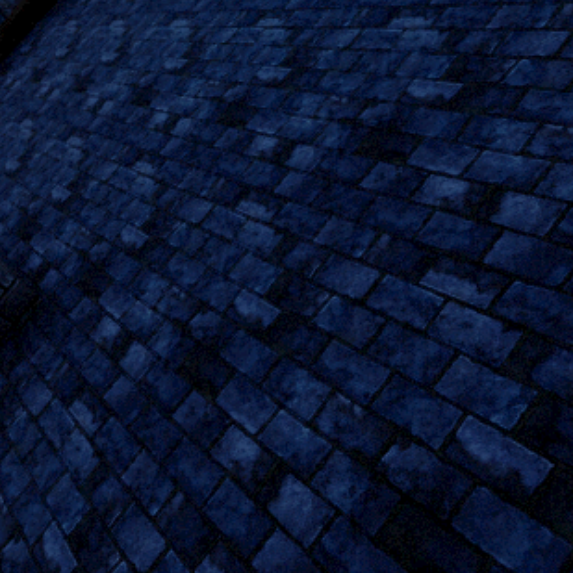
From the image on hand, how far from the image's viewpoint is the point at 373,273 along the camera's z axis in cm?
271

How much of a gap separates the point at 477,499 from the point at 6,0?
18.9 m

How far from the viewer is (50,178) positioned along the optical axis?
565 cm

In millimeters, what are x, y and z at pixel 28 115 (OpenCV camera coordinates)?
(-2798, -1792, 7137)

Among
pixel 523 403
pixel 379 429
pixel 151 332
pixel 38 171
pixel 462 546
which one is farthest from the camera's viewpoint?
pixel 38 171

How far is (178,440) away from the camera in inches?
108

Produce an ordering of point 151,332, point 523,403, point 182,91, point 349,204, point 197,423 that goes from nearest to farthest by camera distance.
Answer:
1. point 523,403
2. point 197,423
3. point 349,204
4. point 151,332
5. point 182,91

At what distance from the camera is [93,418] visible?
3213mm

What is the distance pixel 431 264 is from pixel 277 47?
8.95 ft

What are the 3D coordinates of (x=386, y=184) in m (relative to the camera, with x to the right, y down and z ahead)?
(0.51, -0.48, 3.04)

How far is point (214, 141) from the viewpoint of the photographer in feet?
14.2

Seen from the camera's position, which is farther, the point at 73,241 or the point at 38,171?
the point at 38,171

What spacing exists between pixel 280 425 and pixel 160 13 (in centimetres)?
544

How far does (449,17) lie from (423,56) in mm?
308

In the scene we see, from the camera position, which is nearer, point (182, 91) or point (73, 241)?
point (73, 241)

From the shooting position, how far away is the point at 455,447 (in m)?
1.97

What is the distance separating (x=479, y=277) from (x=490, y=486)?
0.88m

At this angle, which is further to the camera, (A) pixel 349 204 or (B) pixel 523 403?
(A) pixel 349 204

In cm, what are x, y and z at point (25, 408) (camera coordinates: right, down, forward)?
(-157, 77, 365)

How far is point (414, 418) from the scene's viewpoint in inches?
83.8

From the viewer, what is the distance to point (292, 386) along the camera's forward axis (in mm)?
2561

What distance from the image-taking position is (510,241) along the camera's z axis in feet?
7.83

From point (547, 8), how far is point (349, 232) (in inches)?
60.4
